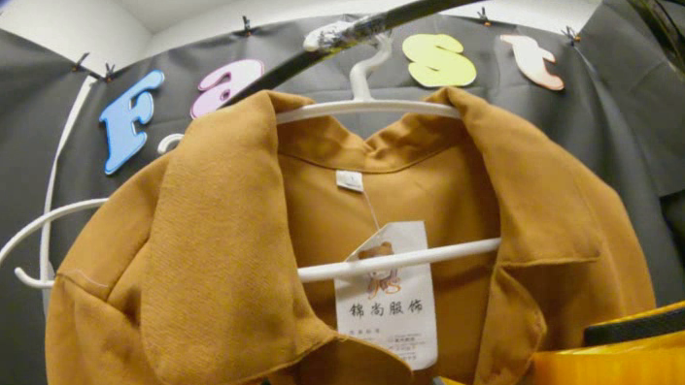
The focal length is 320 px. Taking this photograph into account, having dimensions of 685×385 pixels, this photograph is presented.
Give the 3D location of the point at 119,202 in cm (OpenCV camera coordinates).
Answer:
(-10.7, -0.1, 12.3)

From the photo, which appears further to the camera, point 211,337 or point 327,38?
point 327,38

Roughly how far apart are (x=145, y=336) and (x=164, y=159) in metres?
0.092

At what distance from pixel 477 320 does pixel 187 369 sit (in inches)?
5.00

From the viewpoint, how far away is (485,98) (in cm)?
65.6

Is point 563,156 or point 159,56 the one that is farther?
point 159,56

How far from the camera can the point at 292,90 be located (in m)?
0.693

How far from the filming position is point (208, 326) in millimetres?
81

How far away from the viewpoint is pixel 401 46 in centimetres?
73.0

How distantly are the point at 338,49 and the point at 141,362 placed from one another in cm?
22.9

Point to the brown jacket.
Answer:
(357, 284)

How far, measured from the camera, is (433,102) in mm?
169

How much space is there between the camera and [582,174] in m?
0.140

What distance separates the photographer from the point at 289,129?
156mm

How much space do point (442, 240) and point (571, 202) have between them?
0.067 m

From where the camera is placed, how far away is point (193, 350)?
0.074 metres

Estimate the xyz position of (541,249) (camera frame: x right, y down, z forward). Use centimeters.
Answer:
(8.3, 2.3, 10.9)

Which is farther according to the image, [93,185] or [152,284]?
[93,185]
